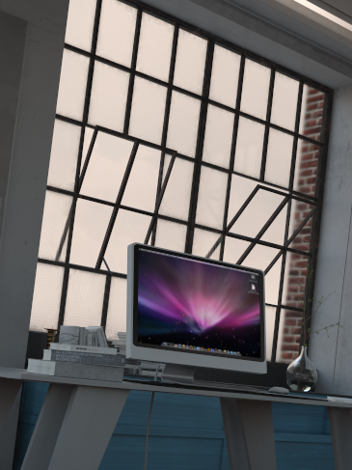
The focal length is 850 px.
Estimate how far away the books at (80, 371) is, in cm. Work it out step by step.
Edges: (27, 365), (123, 374)
Physical size ≈ 34.1 cm
Size in pixels = √((123 - 27)² + (374 - 365)²) = 96 px
Distance = focal length × physical size / size in pixels = 850 × 34.1 / 96 = 301.9 cm
